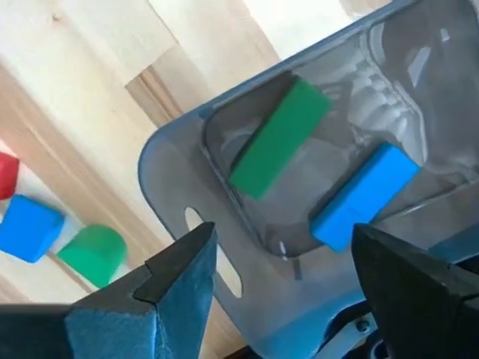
If I wanted my jaws lined up with the blue bar at 362,197, how far would I slide sideways? A rough figure will do.
55 mm right
What's the distance from the claw tips to the green bar at 276,139? A rough figure will do.
Roughly 91 mm
How much farther forward along the approach axis is the blue bar at 362,197 than the fingertips? A rough figure will do.
Roughly 90 mm
